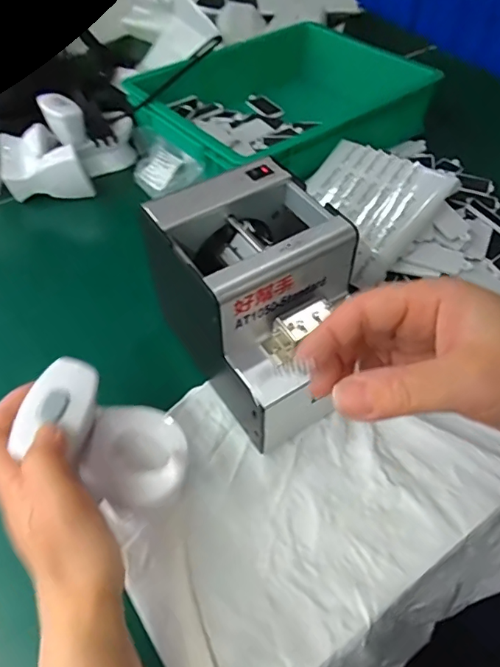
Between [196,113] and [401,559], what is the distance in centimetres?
59.5

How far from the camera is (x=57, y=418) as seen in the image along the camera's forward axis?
0.295 metres

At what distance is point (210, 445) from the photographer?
417mm

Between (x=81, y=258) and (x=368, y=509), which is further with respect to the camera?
(x=81, y=258)

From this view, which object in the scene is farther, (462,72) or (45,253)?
(462,72)

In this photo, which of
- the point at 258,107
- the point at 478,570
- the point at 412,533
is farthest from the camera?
the point at 258,107

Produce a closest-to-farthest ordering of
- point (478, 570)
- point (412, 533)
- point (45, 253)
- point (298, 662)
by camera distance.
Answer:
point (298, 662) < point (412, 533) < point (478, 570) < point (45, 253)

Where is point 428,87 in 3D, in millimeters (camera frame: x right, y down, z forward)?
(222, -306, 609)

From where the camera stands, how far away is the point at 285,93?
749 millimetres

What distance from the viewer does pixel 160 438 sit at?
344 millimetres

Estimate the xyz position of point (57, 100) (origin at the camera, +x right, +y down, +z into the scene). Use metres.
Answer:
(-0.230, -0.277, 0.583)

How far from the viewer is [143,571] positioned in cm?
35.2

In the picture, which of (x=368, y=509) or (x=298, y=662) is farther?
(x=368, y=509)

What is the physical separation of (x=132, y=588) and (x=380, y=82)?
668 millimetres

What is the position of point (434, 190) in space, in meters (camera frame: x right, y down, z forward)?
(0.195, -0.150, 0.516)

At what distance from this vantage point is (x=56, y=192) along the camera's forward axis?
23.48 inches

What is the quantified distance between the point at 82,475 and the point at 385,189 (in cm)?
40.7

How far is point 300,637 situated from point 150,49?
869 millimetres

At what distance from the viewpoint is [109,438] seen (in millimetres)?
341

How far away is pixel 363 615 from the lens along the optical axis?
338mm

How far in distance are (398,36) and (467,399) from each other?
893mm

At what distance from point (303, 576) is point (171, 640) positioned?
99mm

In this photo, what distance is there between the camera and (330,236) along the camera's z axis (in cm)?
36.5
